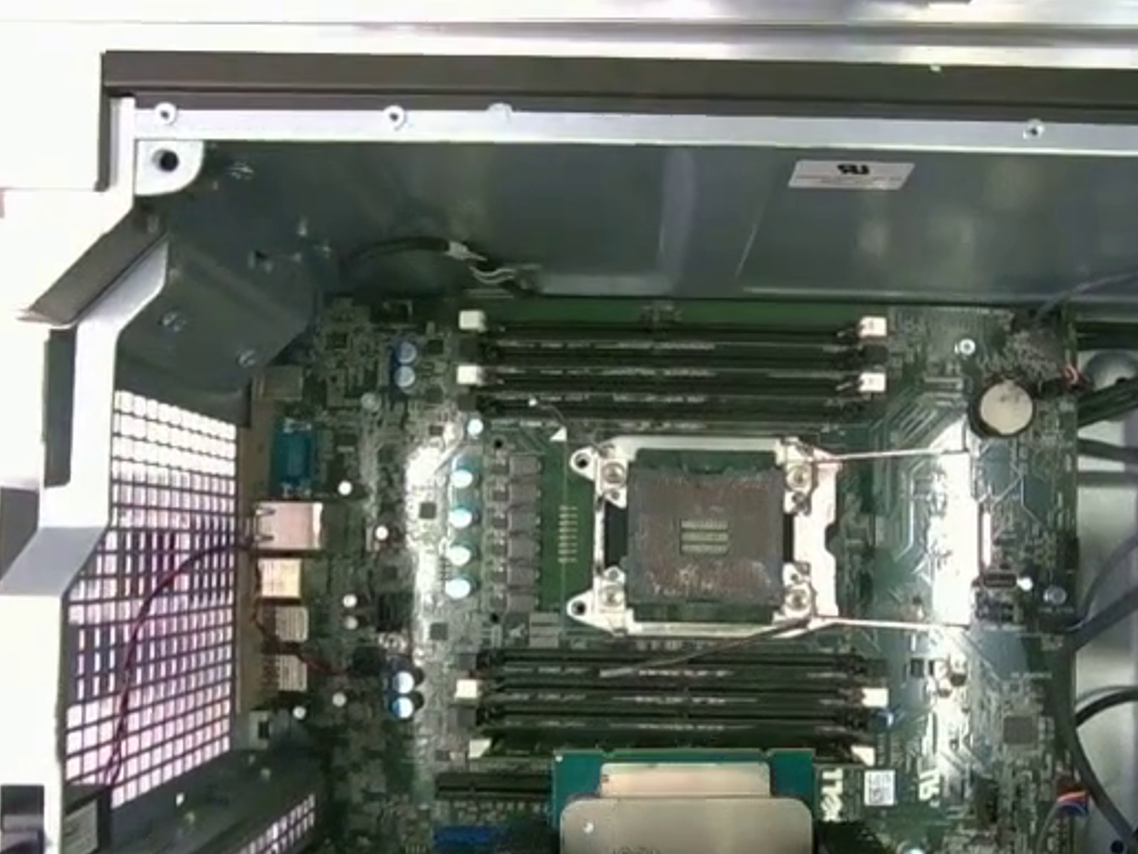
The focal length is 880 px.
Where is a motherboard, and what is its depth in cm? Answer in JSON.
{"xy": [559, 526], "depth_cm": 33.4}
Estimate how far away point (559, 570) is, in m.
0.334
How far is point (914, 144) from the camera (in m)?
0.188
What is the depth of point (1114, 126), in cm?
18.8
